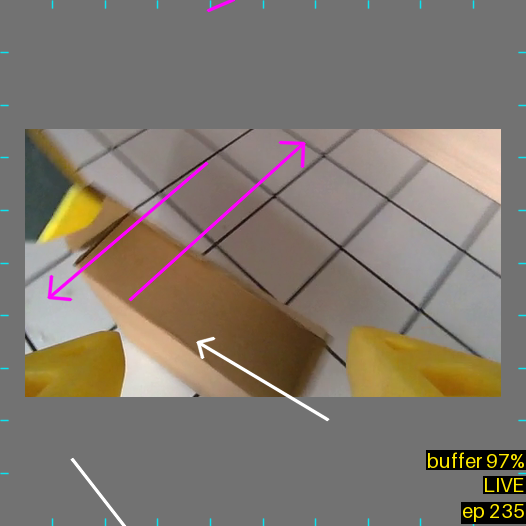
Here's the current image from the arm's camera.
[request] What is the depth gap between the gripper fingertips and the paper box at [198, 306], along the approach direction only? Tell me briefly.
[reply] Roughly 96mm ahead of the tips.
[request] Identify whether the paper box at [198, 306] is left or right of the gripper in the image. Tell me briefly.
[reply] For the paper box at [198, 306], it's left.
